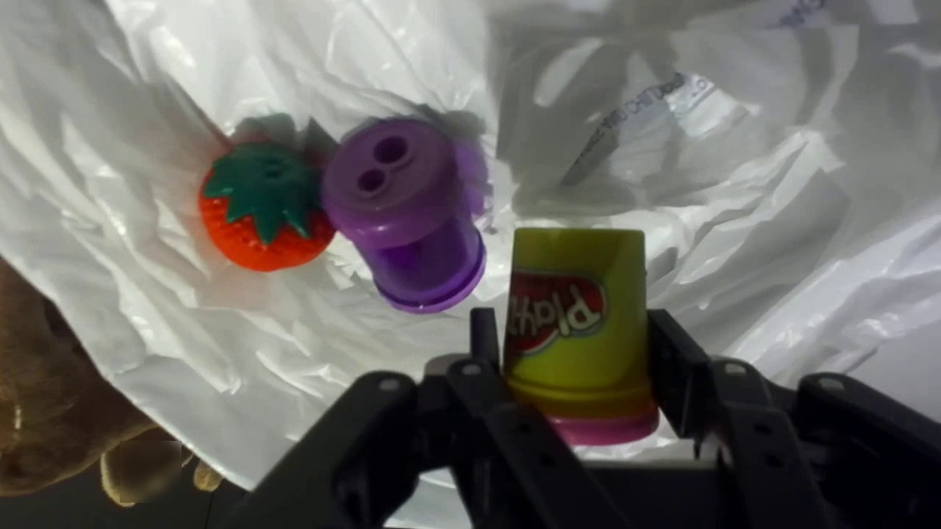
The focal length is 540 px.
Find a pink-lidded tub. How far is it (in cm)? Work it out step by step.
Location: (578, 334)
Edges: (567, 228), (584, 445)
Span in the image = √((584 - 567)² + (445 - 228)²) = 218 px
Real span ≈ 5.5 cm
Distance = focal length · real span / span in the image = 540 · 5.5 / 218 = 13.6 cm
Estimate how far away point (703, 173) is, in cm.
19.1
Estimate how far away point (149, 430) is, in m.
0.33
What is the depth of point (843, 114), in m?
0.16
